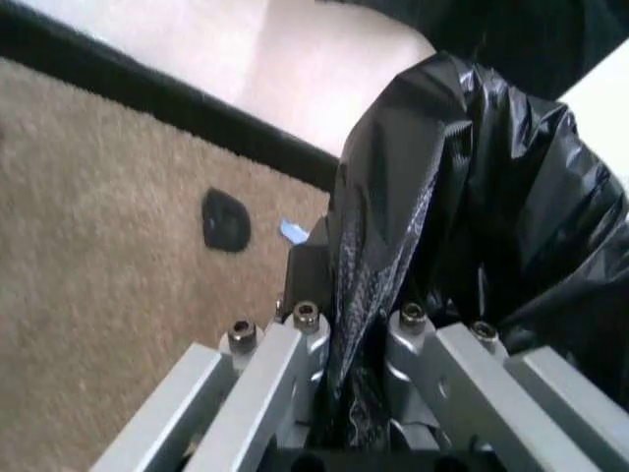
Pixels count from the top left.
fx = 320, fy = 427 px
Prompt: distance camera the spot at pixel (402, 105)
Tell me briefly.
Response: Its depth is about 0.115 m.

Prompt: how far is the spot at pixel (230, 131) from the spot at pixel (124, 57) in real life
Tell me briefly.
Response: That's roughly 0.125 m.

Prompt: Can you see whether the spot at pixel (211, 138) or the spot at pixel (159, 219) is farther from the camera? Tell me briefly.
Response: The spot at pixel (211, 138) is deeper.

